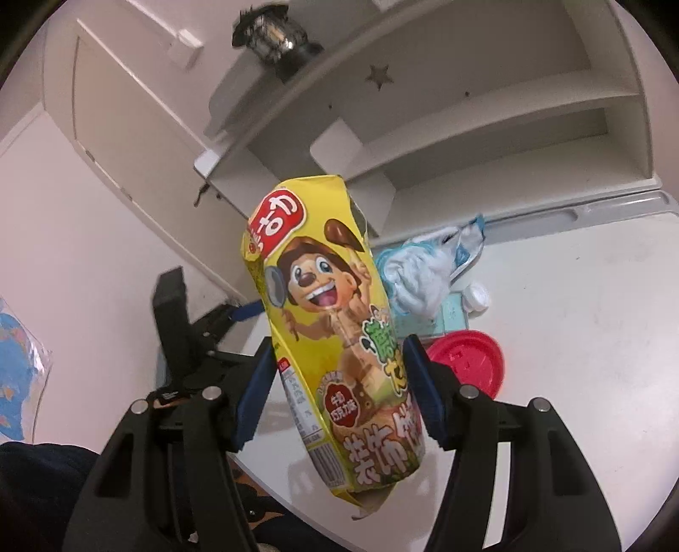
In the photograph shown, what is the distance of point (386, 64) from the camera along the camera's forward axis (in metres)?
0.32

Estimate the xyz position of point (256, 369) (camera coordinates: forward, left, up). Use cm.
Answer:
(9.4, 3.3, -3.5)

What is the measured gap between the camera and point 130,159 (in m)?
0.84

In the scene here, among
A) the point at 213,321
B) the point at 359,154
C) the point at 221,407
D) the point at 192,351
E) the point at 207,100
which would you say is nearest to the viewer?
the point at 221,407

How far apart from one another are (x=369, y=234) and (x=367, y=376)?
15.61 inches

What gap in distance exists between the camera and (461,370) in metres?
0.20

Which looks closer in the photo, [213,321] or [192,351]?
[192,351]

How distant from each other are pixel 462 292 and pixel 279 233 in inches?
8.71

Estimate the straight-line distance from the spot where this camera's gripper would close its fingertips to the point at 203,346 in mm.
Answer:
167

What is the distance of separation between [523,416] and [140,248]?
72.34 inches

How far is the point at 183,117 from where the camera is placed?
0.54 meters

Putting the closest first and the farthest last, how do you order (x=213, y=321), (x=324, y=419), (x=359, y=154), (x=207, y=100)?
(x=324, y=419) → (x=213, y=321) → (x=359, y=154) → (x=207, y=100)

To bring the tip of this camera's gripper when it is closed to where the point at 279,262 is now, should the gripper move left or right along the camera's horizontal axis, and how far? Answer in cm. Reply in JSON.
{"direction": "left", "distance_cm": 2.6}

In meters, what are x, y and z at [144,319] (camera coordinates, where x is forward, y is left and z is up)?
(1.347, 1.288, -0.270)

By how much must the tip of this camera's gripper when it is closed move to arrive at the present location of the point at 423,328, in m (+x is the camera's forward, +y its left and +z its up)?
(0.125, -0.085, -0.014)

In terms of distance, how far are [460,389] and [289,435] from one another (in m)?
0.30

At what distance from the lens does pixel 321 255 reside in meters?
0.10

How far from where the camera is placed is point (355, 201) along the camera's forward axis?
16.50 inches

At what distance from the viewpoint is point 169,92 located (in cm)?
46.6

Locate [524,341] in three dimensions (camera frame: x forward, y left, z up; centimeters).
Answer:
(19.0, -16.9, -5.7)

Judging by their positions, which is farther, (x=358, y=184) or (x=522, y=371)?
(x=358, y=184)

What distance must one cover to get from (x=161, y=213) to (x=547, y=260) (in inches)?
62.15

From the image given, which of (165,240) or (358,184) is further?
(165,240)

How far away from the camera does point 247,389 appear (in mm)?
82

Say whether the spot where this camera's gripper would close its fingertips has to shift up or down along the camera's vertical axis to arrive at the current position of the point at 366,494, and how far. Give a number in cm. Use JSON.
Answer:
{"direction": "down", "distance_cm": 5.8}

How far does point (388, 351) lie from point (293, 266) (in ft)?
0.17

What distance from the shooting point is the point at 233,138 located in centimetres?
52.6
